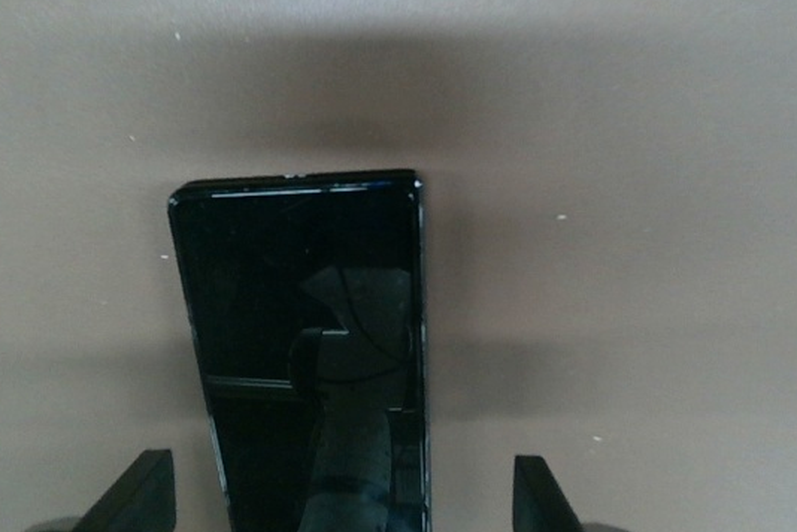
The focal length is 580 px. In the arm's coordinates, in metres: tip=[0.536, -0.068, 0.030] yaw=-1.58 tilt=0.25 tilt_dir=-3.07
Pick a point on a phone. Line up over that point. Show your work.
Phone: at (302, 266)
Where the gripper would land: (351, 420)
Error right in the image ≈ -0.012 m
Error up in the image ≈ 0.053 m
Image right, in the arm's axes = (cos(yaw), sin(yaw)) = (cos(-1.58), sin(-1.58)) = (-0.009, -1.000)
Image up, in the arm's axes = (-sin(yaw), cos(yaw)) = (1.000, -0.009)
Move = error right × image right + error up × image up = -0.012 × (-0.009, -1.000) + 0.053 × (1.000, -0.009) = (0.053, 0.012) m
Target = tip + move = (0.536, -0.068) + (0.053, 0.012) = (0.589, -0.056) m
Distance to move = √(0.053² + 0.012²) = 0.054 m
Lined up before the move (within 0.02 m)? 0.054 ≥ 0.02, so no
